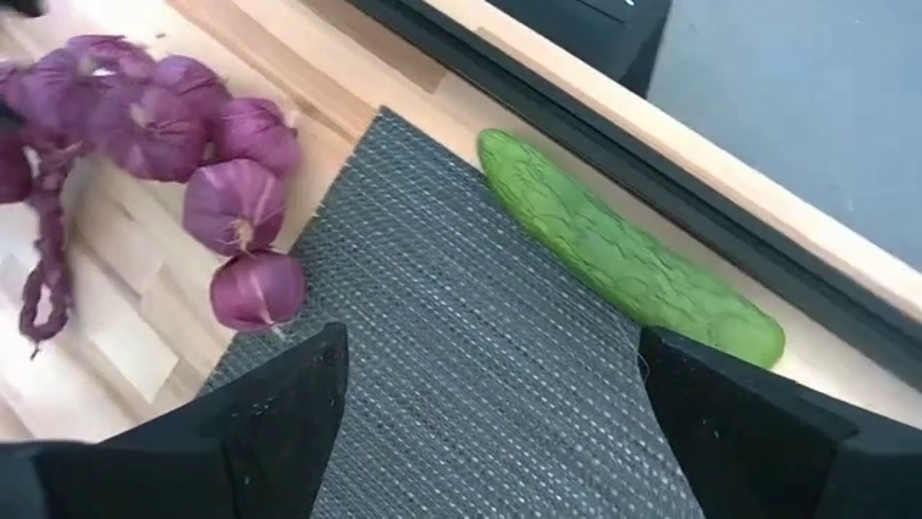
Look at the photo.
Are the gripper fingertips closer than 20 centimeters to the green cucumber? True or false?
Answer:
true
